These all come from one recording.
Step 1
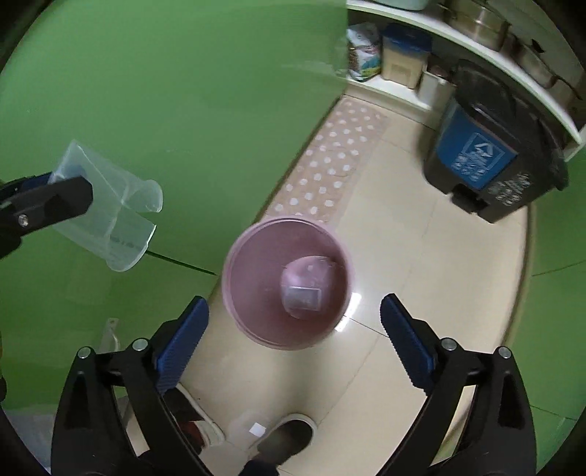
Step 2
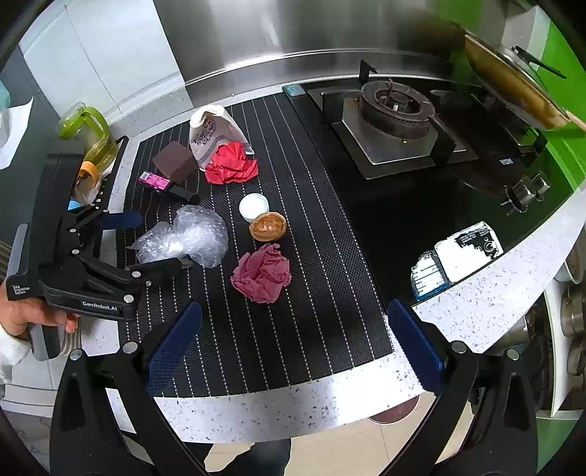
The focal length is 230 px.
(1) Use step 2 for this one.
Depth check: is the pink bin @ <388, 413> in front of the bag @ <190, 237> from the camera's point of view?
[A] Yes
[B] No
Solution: B
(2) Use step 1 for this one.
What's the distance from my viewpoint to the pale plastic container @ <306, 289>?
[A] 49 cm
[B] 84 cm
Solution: A
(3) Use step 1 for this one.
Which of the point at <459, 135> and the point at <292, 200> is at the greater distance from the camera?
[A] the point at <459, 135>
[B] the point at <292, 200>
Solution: B
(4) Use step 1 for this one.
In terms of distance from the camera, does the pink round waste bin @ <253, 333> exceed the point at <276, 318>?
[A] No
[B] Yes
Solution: A
